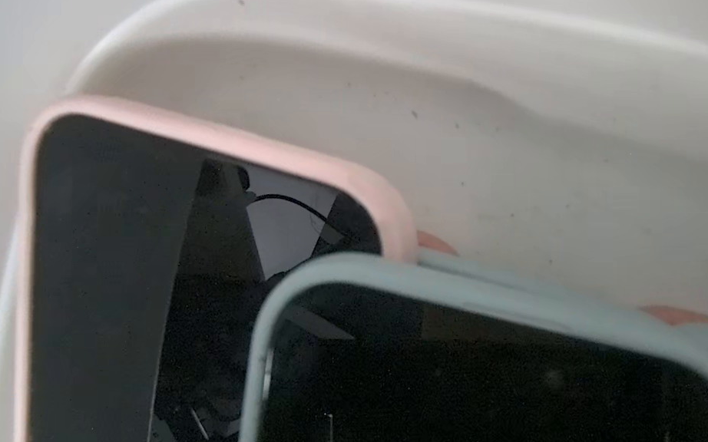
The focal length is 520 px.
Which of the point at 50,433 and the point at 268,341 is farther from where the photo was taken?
the point at 50,433

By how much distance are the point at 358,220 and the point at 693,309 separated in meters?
0.08

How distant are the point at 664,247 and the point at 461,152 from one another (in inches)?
1.94

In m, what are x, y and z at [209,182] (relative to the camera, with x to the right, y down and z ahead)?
(-0.024, -0.006, 0.102)

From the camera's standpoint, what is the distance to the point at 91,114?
0.336 ft

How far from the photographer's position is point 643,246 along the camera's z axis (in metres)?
0.10

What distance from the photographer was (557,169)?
4.20 inches

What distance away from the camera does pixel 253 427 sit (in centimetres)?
8.1

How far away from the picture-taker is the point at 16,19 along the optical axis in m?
0.13

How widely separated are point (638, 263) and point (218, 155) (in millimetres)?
87

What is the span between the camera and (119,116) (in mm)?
102

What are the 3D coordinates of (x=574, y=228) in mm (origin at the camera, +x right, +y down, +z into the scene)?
(49, 1, 108)

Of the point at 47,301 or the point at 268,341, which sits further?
the point at 47,301

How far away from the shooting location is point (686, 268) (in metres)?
0.10

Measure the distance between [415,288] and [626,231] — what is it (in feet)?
0.20

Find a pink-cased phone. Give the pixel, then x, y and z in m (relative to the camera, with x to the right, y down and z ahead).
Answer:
(104,337), at (-0.046, 0.022, 0.113)

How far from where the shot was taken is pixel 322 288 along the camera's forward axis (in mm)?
76
